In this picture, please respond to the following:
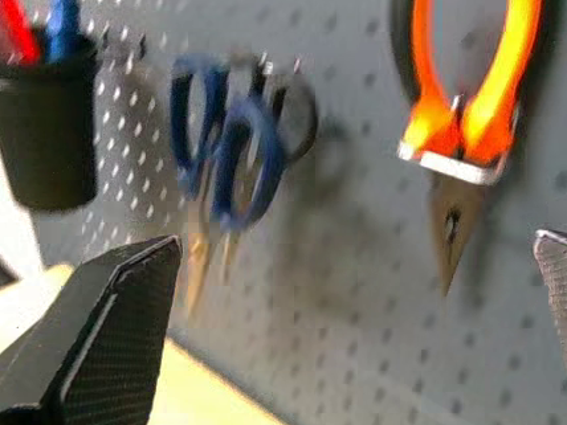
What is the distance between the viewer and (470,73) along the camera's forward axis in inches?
8.59

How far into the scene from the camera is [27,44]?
32.4 cm

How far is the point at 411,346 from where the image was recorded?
30.1 cm

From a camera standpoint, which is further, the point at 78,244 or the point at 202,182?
the point at 78,244

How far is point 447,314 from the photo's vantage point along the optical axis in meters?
0.27

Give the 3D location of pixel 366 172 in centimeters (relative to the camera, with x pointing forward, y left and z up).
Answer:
(27.7, -4.4, 2.1)

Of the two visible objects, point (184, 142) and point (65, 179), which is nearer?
point (184, 142)

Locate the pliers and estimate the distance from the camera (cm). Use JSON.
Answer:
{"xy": [497, 101], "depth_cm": 19.0}

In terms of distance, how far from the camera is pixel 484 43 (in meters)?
0.21

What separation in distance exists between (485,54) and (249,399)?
34.8 cm

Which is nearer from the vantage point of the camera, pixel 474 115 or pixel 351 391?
pixel 474 115

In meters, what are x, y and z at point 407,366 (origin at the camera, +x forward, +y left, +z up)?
(0.309, -0.074, -0.092)

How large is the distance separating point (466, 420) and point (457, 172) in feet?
0.54

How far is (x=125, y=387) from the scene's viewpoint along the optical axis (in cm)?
7.5

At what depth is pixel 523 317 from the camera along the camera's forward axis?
241 mm

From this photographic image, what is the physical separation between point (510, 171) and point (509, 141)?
0.02 m

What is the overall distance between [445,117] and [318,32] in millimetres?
101

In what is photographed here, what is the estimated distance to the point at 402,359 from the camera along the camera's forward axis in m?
0.31
